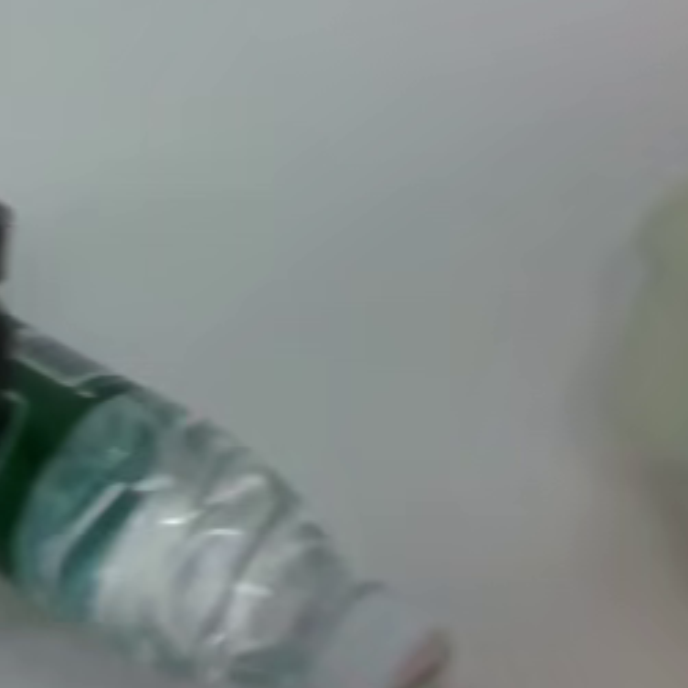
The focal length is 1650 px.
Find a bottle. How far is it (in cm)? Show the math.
Pixel: (127, 513)
Opposite edges: (88, 625), (202, 421)
Size in the image = √((202 − 88)² + (625 − 421)²) = 234 px
Real size ≈ 5.6 cm
Depth = focal length × real size / size in the image = 1650 × 5.6 / 234 = 39.5 cm
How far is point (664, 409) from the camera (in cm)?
44.1
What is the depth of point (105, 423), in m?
0.402
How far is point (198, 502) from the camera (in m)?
0.389
